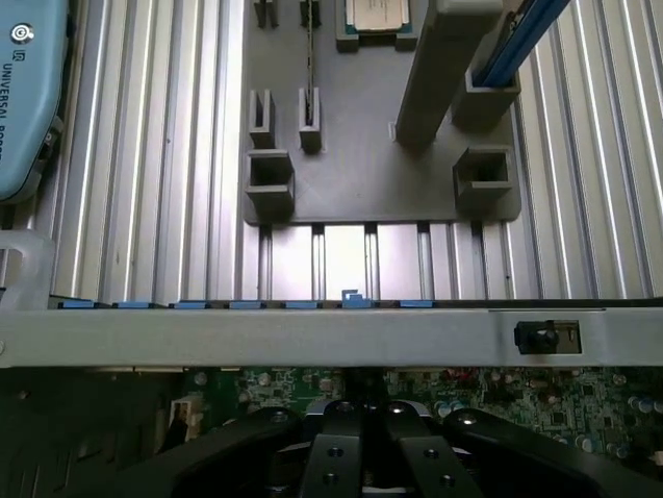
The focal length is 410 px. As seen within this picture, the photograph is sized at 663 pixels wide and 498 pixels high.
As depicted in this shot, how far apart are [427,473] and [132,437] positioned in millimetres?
195

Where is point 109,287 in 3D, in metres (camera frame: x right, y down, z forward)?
(-0.163, 0.028, 0.298)

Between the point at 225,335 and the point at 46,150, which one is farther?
the point at 46,150

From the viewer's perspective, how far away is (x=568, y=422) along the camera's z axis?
0.834 ft

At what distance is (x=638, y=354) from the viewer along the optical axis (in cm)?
11.9

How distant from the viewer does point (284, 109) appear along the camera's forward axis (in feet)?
1.06

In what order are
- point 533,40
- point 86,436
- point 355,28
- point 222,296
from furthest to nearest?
point 355,28 > point 222,296 > point 533,40 > point 86,436

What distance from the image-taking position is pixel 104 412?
0.19 metres

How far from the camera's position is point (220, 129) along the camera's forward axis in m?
0.33

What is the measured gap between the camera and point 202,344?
12.1 centimetres

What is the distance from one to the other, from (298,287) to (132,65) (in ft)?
0.76

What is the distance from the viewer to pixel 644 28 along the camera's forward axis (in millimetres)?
342

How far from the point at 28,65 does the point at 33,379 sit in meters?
0.28

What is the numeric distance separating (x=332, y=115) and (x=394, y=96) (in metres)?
0.05

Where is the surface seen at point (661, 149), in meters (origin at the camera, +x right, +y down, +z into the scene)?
(0.257, -0.077, 0.317)

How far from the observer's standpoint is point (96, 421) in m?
0.18

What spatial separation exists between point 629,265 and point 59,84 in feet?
1.47

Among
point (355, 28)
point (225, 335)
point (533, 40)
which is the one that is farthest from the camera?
point (355, 28)

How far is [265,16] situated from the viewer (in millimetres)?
339

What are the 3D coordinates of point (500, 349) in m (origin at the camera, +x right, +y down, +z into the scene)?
(0.050, 0.030, 0.120)

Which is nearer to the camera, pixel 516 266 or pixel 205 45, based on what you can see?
pixel 516 266

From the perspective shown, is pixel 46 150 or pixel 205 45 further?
pixel 205 45

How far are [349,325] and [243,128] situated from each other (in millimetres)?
247
